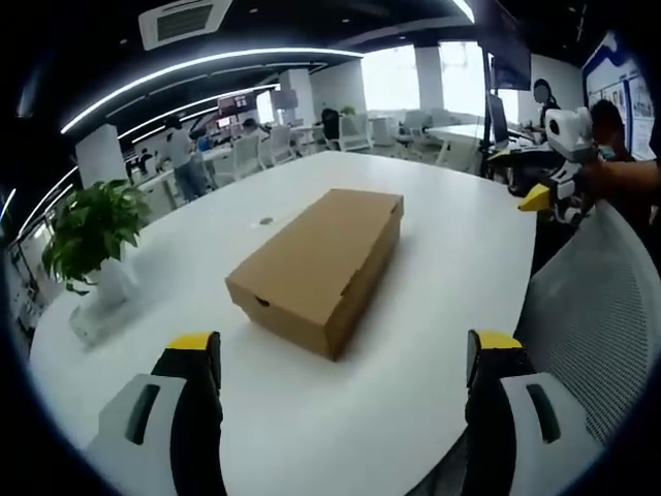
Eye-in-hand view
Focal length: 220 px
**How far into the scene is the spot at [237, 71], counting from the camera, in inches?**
That's 157.0 in.

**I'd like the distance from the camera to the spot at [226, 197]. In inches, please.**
I'd estimate 31.8 in.

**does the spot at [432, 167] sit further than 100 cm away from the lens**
No.

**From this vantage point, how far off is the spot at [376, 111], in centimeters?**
Its depth is about 500.9 cm.

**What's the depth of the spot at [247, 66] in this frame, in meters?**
Approximately 3.914 m.

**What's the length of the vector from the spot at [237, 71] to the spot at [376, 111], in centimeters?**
Roughly 391.0 cm in a straight line.

